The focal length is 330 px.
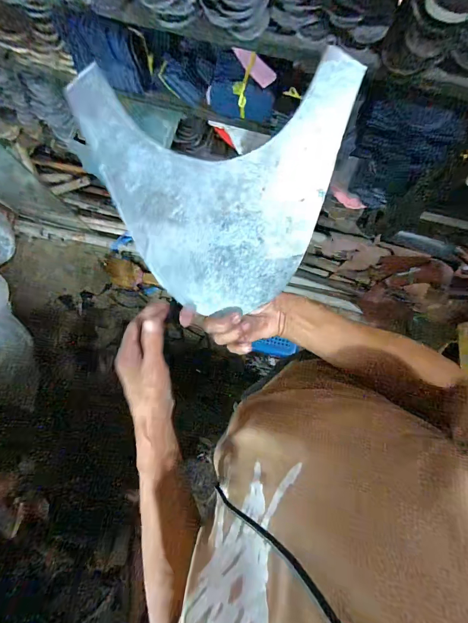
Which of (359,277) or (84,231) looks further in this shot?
(84,231)

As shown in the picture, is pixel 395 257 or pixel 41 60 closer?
pixel 41 60

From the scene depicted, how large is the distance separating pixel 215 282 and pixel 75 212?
1.31 meters

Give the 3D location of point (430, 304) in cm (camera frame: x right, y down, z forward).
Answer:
(70.5, -2.5, 118.8)

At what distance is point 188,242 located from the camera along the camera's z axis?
0.39m

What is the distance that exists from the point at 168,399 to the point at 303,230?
25.2 centimetres

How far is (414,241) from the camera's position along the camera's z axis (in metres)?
1.12

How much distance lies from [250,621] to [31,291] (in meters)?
1.60

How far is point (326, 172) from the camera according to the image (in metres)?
0.36

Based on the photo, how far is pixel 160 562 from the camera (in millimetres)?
350

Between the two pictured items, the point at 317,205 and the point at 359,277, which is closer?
the point at 317,205

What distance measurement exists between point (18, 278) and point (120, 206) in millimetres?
1365

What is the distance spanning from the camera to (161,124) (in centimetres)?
86.3

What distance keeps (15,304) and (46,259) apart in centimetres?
24.0

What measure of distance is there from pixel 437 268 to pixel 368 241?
0.793 feet

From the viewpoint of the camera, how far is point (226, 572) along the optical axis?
0.25 meters

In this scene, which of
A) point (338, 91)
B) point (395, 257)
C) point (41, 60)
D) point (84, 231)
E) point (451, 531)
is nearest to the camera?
point (451, 531)

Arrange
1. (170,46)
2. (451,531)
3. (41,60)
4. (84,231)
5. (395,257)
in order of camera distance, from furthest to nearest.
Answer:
(84,231) → (395,257) → (41,60) → (170,46) → (451,531)

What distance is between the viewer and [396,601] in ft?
0.47

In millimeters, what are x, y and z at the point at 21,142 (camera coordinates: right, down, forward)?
(-822, -656, 1282)

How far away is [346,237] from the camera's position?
1223 millimetres

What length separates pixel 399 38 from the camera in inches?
20.53

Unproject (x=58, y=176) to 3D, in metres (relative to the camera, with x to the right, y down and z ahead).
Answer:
(-0.736, -0.567, 1.388)
